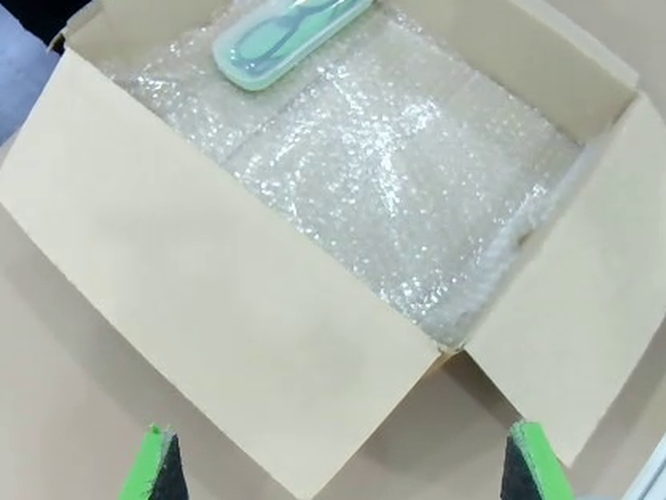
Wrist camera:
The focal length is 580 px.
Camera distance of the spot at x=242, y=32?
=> I'd say 469 millimetres.
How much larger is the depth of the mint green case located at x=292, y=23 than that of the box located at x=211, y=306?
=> Roughly 128 millimetres farther from the camera.
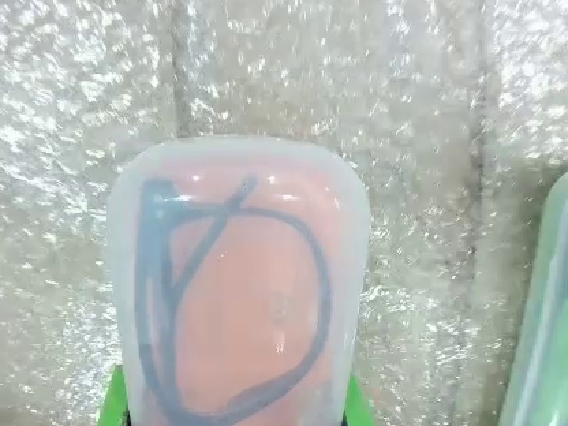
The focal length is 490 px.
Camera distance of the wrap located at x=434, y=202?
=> I'd say 152 millimetres.
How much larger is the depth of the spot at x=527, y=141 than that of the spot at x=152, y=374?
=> Roughly 30 millimetres farther from the camera.
